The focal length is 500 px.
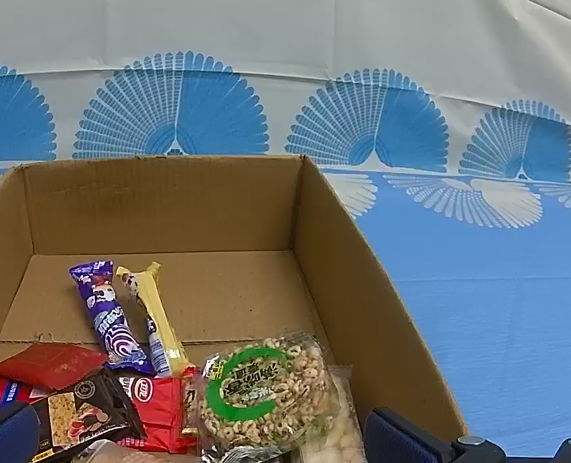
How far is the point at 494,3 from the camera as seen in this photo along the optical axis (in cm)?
71.7

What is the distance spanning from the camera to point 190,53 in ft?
2.14

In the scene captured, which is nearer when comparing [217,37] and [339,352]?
[339,352]

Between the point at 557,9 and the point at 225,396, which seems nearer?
the point at 225,396

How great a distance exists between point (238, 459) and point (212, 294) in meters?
0.20

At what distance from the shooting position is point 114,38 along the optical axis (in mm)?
621

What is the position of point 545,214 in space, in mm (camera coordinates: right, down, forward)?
(407, -37, 705)

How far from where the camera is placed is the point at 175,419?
297mm

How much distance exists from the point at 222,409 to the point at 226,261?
21.7cm

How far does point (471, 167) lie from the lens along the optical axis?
79.6cm

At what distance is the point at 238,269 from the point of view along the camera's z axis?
462 millimetres

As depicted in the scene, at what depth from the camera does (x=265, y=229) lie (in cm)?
48.4

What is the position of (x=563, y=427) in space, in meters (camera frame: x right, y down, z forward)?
(0.242, 0.153, 0.352)

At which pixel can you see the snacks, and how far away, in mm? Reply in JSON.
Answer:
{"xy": [261, 391], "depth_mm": 271}

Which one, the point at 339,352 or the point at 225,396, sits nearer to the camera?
the point at 225,396

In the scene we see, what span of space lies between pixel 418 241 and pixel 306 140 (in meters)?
0.23

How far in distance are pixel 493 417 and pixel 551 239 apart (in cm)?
37.3

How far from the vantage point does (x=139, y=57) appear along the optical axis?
0.64m
